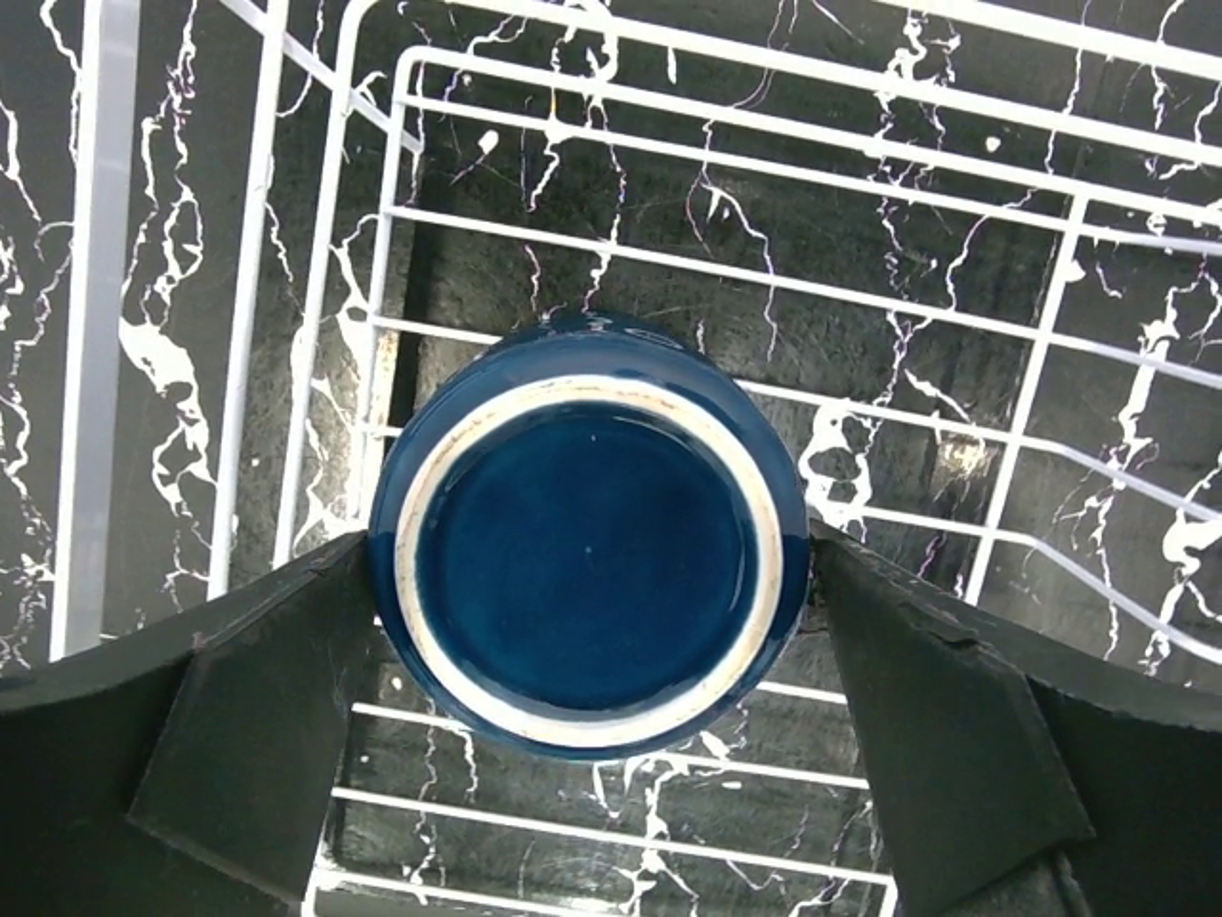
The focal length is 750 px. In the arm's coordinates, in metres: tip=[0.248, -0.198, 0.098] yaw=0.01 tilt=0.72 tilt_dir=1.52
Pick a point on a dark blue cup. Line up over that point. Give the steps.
Dark blue cup: at (589, 560)
Going straight down, the gripper lands at: (604, 562)
Error right in the image ≈ -0.003 m
Error up in the image ≈ 0.005 m
Image right, in the arm's axes = (cos(yaw), sin(yaw)) = (cos(0.01), sin(0.01)) = (1.000, 0.010)
Image up, in the arm's axes = (-sin(yaw), cos(yaw)) = (-0.010, 1.000)
Move = error right * image right + error up * image up = -0.003 * (1.000, 0.010) + 0.005 * (-0.010, 1.000) = (-0.003, 0.005) m
Goal = tip + move = (0.248, -0.198) + (-0.003, 0.005) = (0.245, -0.193) m
Distance to move = sqrt((-0.003)^2 + 0.005^2) = 0.006 m
Lined up before the move (within 0.02 m)? 0.006 < 0.02, so yes
